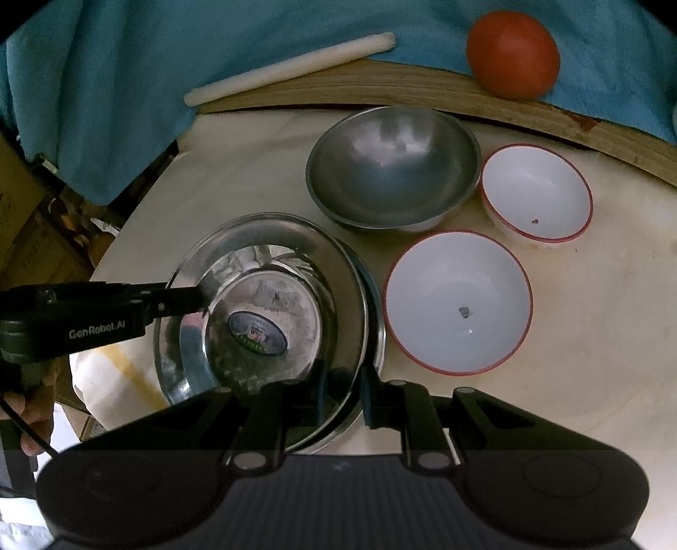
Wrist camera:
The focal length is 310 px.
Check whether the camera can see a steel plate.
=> Yes
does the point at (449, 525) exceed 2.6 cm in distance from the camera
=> Yes
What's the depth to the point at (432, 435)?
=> About 6.6 cm
